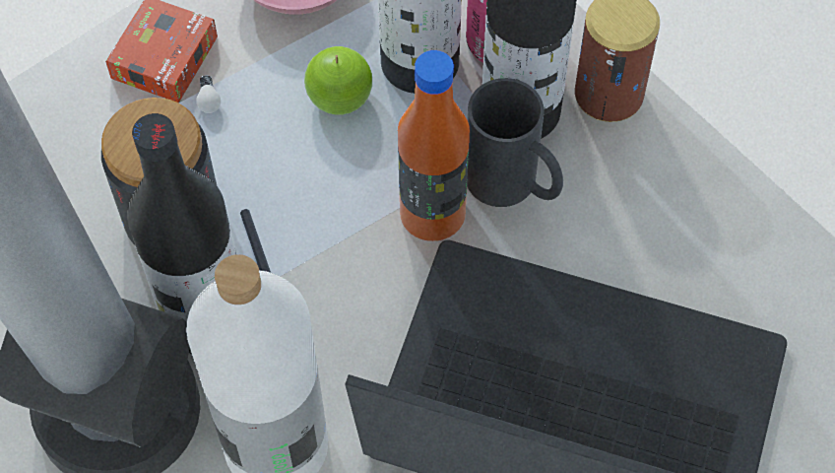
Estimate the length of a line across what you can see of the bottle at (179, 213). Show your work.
Actual span ≈ 7.4 cm
Endpoints: (130, 230), (222, 199)
Apparent span = √((222 − 130)² + (230 − 199)²) = 97 px
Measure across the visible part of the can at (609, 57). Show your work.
Actual span ≈ 6.3 cm
Endpoints: (580, 53), (650, 64)
Apparent span = √((650 − 580)² + (64 − 53)²) = 71 px
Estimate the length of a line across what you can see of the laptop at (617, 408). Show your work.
Actual span ≈ 31.4 cm
Endpoints: (402, 347), (762, 449)
Apparent span = √((762 − 402)² + (449 − 347)²) = 374 px
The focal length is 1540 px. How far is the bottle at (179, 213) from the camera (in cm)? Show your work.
Distance = focal length × actual span ÷ apparent span = 1540 × 7.4 ÷ 97 = 117.5 cm
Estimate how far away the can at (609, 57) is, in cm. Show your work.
Distance = focal length × actual span ÷ apparent span = 1540 × 6.3 ÷ 71 = 136.6 cm
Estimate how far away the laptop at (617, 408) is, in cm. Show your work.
Distance = focal length × actual span ÷ apparent span = 1540 × 31.4 ÷ 374 = 129.3 cm
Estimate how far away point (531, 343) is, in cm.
133.2
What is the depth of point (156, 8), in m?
1.48
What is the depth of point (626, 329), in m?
1.34
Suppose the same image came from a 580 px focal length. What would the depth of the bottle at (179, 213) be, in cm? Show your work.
Distance = focal length × actual span ÷ apparent span = 580 × 7.4 ÷ 97 = 44.2 cm
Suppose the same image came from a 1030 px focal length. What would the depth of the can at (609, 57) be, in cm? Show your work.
Distance = focal length × actual span ÷ apparent span = 1030 × 6.3 ÷ 71 = 91.4 cm
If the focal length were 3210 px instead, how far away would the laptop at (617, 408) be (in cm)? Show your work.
Distance = focal length × actual span ÷ apparent span = 3210 × 31.4 ÷ 374 = 269.5 cm
